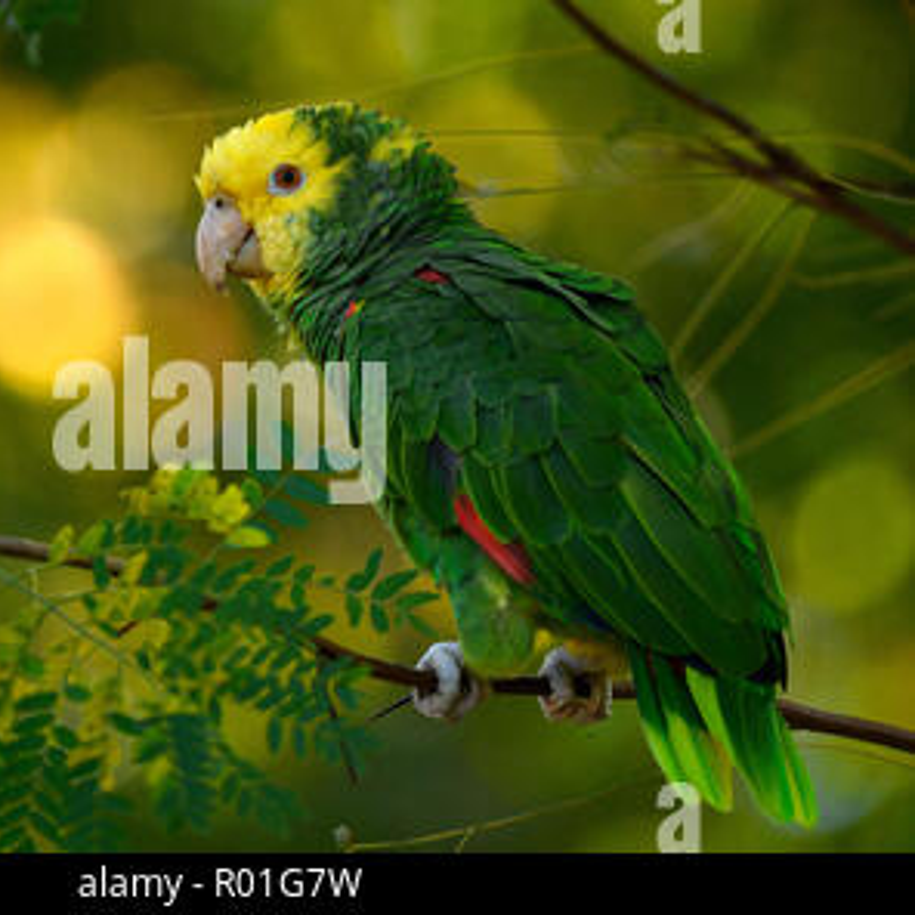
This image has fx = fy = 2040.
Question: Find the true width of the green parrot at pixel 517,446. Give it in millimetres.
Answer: 127

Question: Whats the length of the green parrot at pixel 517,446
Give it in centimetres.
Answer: 35.0

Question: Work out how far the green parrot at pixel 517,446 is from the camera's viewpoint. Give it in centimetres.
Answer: 78.9

